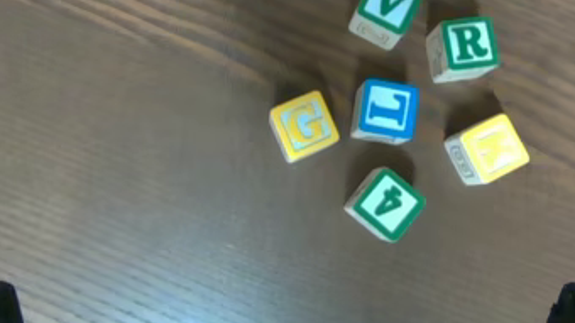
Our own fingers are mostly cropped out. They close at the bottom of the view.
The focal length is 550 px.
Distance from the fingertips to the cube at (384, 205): 8 inches.
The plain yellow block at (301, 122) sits 8 inches from the gripper's fingertips.
